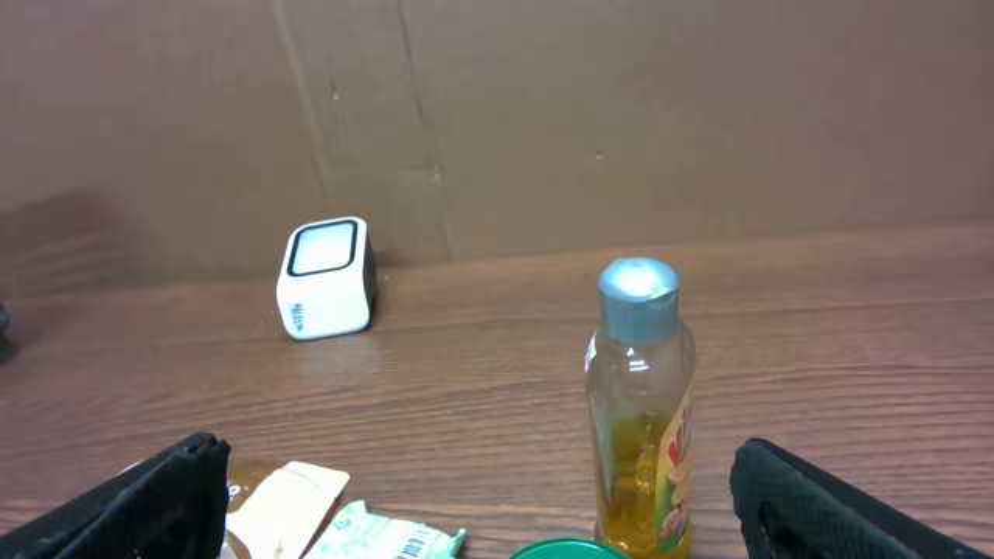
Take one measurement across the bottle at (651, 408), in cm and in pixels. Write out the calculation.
Physical size ≈ 4.2 cm
Edges: (589, 408), (690, 408)
Size in pixels = 690 − 589 = 101 px
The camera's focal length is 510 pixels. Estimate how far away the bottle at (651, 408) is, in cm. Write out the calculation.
Distance from the camera = focal length × physical size ÷ size in pixels = 510 × 4.2 ÷ 101 = 21.2 cm
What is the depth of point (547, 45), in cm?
52.9
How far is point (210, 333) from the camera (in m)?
0.573
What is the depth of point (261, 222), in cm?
67.8
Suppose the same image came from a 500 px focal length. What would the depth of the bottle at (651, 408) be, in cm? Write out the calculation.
Distance from the camera = focal length × physical size ÷ size in pixels = 500 × 4.2 ÷ 101 = 20.8 cm
